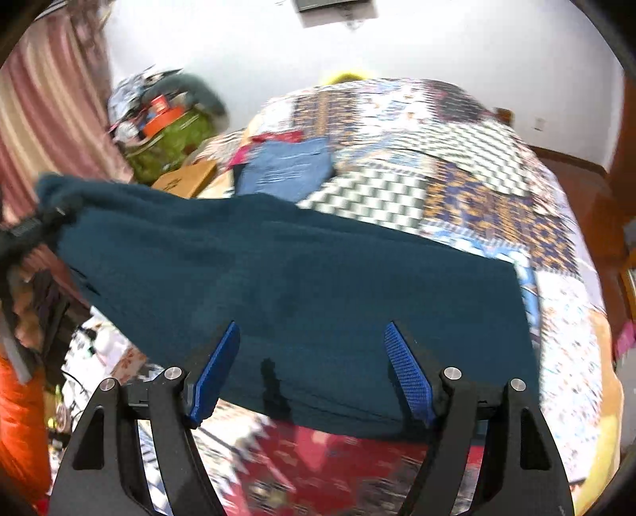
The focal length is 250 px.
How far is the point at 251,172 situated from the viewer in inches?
19.31

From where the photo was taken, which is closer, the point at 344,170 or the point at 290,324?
the point at 290,324

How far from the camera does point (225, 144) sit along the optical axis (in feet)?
3.019

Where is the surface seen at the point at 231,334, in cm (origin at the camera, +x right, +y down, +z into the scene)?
(-3.5, 3.1, 10.0)

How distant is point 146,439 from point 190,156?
45.30 inches

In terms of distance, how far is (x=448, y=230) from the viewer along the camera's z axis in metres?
0.288

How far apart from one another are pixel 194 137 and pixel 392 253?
1.633 meters

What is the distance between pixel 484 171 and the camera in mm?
339

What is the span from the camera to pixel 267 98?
1.329 metres

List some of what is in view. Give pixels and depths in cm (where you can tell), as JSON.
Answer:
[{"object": "orange sleeve", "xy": [20, 416]}, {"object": "patchwork bedspread", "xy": [477, 190], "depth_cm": 30.4}]

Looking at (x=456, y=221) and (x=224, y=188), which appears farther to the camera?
(x=224, y=188)

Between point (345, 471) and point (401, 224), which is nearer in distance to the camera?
point (345, 471)

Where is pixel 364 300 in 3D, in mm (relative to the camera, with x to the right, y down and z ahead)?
(44, 30, 196)

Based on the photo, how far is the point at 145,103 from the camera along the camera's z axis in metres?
1.150

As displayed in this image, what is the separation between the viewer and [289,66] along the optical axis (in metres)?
1.117

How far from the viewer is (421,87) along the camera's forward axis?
48.6cm

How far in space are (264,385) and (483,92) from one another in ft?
5.564

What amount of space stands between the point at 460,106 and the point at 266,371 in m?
0.650
